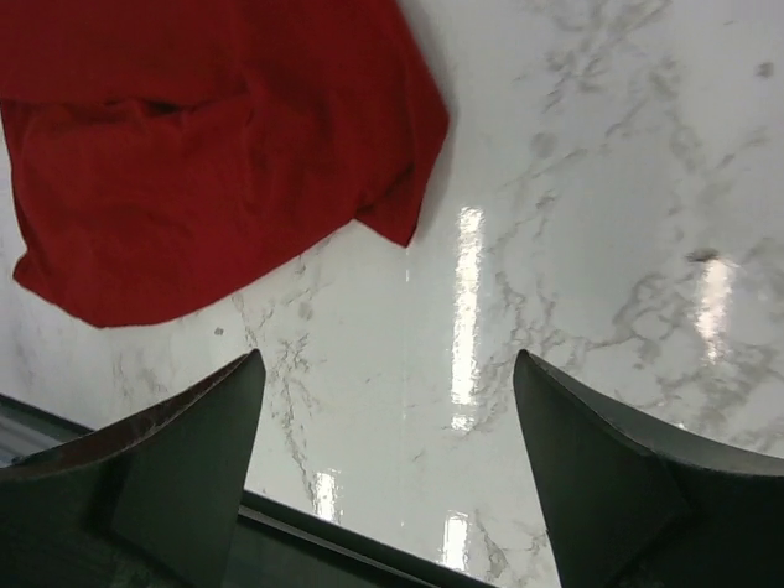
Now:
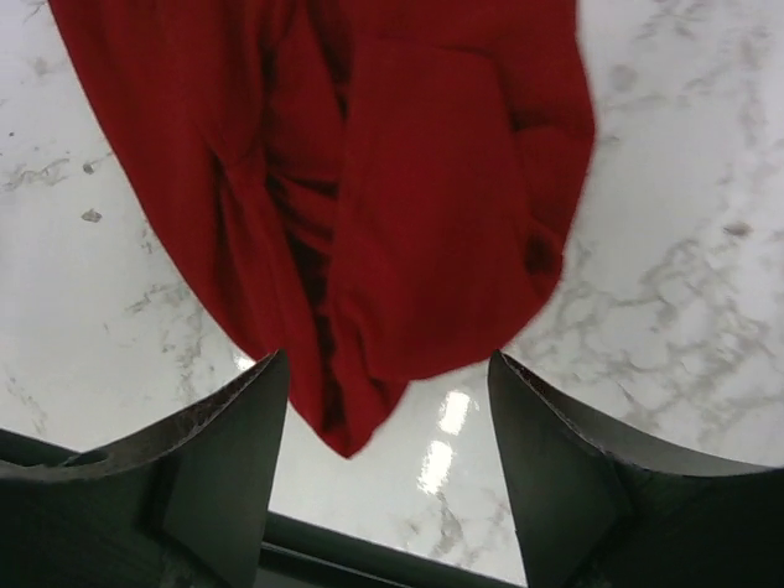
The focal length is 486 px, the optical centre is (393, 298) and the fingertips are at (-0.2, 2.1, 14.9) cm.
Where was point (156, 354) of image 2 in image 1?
[269, 420]
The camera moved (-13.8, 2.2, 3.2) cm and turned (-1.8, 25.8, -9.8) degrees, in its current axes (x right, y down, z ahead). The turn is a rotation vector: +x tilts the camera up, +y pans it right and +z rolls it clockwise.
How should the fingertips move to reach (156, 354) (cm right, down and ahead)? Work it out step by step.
Same point in image 1: (269, 420)
Lens distortion: small
With the camera's turn undone = (269, 420) rotated by (1.8, -25.8, 9.8) degrees = (-39, 384)
Disparity in x = -39 - 156 = -195 px
Pixels from centre = -39 - 393 = -432 px
Depth = (focal length * move right - pixels from centre * move ahead) / disparity = (486 * (-13.8) - (-432) * 3.2) / (-195) = (-6706.8 - (-1382.4)) / (-195) = -5324.4 / (-195) = 27.3 cm
Right of the camera ~ -13.5 cm
Down from the camera ~ 3.2 cm
From the fingertips = (right, down, depth) - fingertips = (-13.5, 3.2, 27.3) - (-0.2, 2.1, 14.9) = (-13.3, 1.1, 12.4) cm
Between the fingers? no
